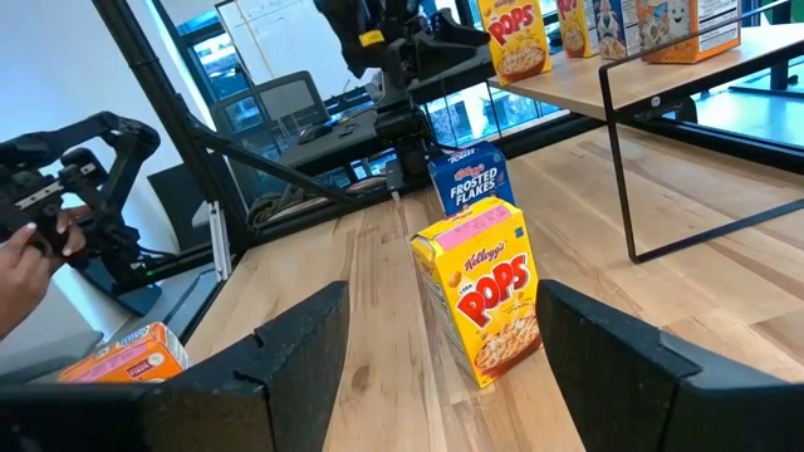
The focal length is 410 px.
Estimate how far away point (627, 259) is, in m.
0.386
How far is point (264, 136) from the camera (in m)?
1.725
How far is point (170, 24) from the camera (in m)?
3.309
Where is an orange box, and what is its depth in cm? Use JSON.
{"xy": [146, 357], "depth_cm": 27.8}
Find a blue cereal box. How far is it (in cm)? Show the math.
Pixel: (467, 173)
Endpoints: (436, 187), (505, 171)
Size in pixels = √((505 - 436)² + (187 - 171)²) = 71 px
Physical size ≈ 7.3 cm
Depth = focal length · physical size / size in pixels = 410 · 7.3 / 71 = 42.2 cm
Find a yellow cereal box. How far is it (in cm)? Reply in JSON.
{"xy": [475, 265], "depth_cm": 27.5}
